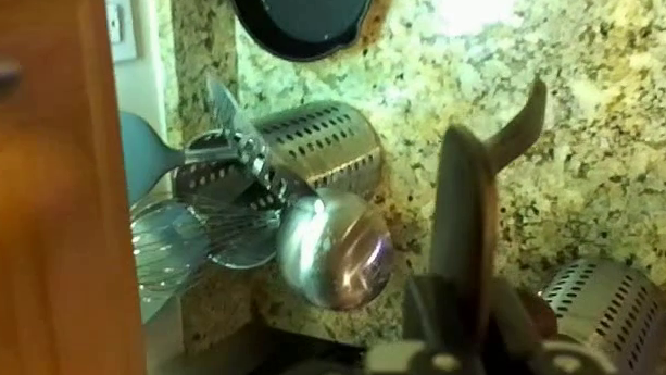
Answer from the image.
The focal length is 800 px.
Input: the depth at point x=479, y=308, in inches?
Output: about 5.8 inches
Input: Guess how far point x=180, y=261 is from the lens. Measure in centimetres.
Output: about 70.0 centimetres
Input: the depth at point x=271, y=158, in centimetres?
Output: about 68.8 centimetres
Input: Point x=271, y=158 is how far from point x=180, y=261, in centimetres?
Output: about 12.2 centimetres
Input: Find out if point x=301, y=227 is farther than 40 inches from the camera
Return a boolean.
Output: false
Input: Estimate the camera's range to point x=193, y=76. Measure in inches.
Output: about 33.1 inches
